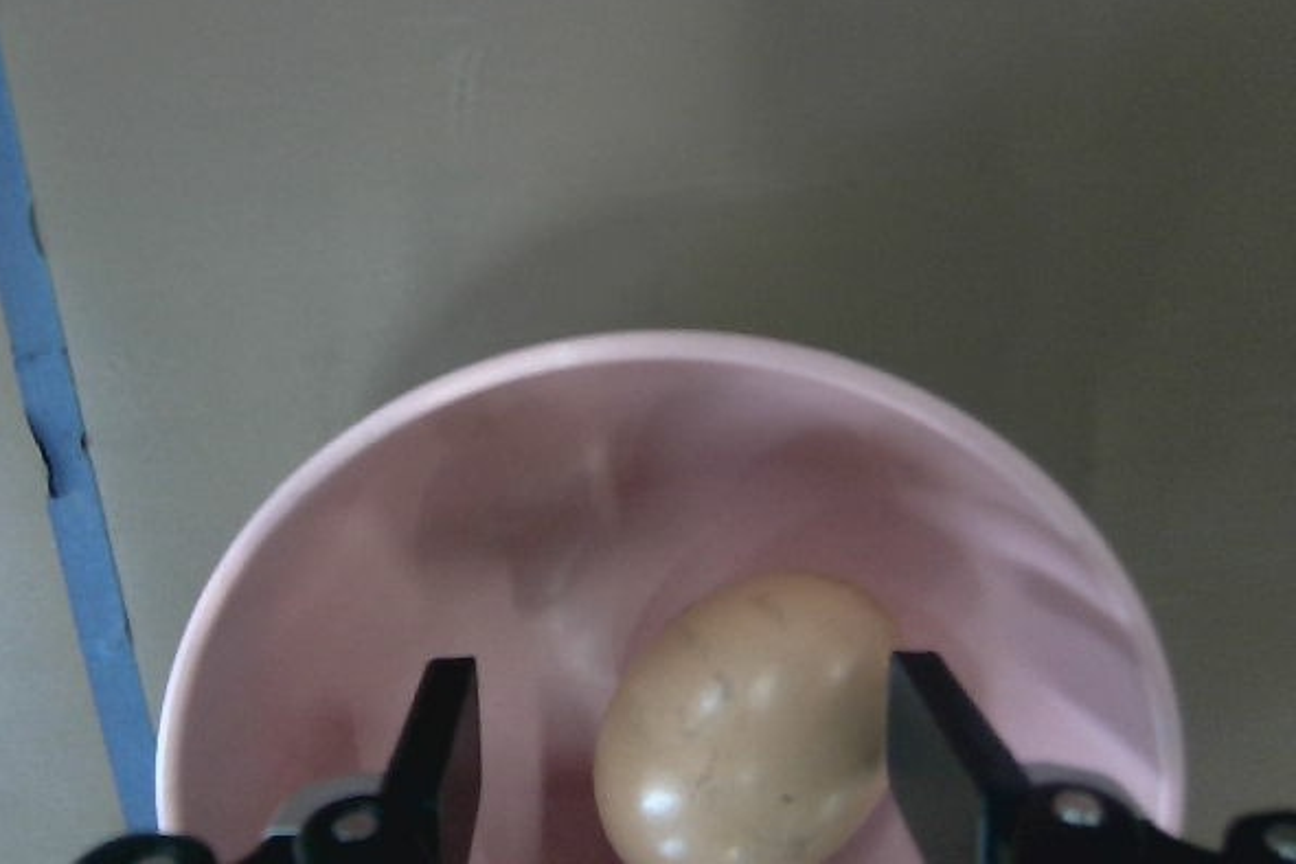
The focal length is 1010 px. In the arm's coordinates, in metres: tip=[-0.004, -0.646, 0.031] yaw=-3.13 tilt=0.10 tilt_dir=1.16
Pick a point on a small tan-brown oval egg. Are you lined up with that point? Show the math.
Small tan-brown oval egg: pixel (737, 755)
Where the gripper would land: (678, 705)
Error right in the picture: about 0.008 m
Error up in the picture: about -0.003 m
Picture right, in the arm's axes = (cos(yaw), sin(yaw)) = (cos(-3.13), sin(-3.13)) = (-1.000, -0.012)
Picture up, in the arm's axes = (-sin(yaw), cos(yaw)) = (0.012, -1.000)
Move = error right * picture right + error up * picture up = 0.008 * (-1.000, -0.012) + (-0.003) * (0.012, -1.000) = (-0.008, 0.003) m
New position = tip + move = (-0.004, -0.646) + (-0.008, 0.003) = (-0.012, -0.643) m
Distance to move = sqrt((-0.008)^2 + 0.003^2) = 0.009 m
Lined up (within 0.02 m)? 0.009 < 0.02, so yes
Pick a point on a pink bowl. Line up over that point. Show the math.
Pink bowl: pixel (523, 514)
Where the gripper would land: (678, 705)
Error right in the picture: about -0.026 m
Error up in the picture: about 0.027 m
Picture right, in the arm's axes = (cos(yaw), sin(yaw)) = (cos(-3.13), sin(-3.13)) = (-1.000, -0.012)
Picture up, in the arm's axes = (-sin(yaw), cos(yaw)) = (0.012, -1.000)
Move = error right * picture right + error up * picture up = -0.026 * (-1.000, -0.012) + 0.027 * (0.012, -1.000) = (0.026, -0.027) m
New position = tip + move = (-0.004, -0.646) + (0.026, -0.027) = (0.022, -0.673) m
Distance to move = sqrt(0.026^2 + (-0.027)^2) = 0.037 m
Lined up before moving (within 0.02 m)? 0.037 >= 0.02, so no
